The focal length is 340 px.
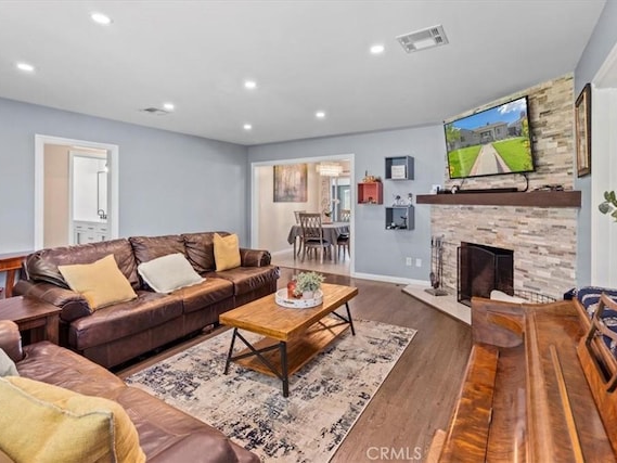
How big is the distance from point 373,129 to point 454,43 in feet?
9.60

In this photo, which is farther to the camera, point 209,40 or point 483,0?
point 209,40

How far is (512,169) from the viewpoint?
3697 mm

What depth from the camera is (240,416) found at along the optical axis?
2.08 m

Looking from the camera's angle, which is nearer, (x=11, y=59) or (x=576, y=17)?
(x=576, y=17)

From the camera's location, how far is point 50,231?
5.66 metres

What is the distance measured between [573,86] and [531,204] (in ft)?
3.68

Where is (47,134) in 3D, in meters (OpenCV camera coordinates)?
(-3.30, -1.22, 4.22)

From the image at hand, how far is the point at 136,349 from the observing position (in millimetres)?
2717

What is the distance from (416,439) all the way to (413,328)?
1.70 metres

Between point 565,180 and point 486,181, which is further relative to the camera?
point 486,181

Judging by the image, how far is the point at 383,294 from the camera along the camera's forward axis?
485cm

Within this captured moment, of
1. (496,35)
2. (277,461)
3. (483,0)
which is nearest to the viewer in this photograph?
(277,461)

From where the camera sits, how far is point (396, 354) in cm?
291

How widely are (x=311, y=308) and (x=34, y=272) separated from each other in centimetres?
232

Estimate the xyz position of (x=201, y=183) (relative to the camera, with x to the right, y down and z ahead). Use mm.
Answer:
(-1995, -887, 6243)

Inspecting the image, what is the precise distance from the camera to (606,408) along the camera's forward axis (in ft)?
2.45

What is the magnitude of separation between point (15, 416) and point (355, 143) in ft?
18.6

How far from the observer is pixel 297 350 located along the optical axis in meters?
2.75

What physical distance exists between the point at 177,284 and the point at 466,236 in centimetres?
350

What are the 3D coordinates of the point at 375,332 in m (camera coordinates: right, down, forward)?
(0.67, 1.01, 3.38)

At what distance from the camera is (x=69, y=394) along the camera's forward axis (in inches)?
34.5

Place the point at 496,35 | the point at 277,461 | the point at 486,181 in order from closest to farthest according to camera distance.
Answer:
the point at 277,461, the point at 496,35, the point at 486,181
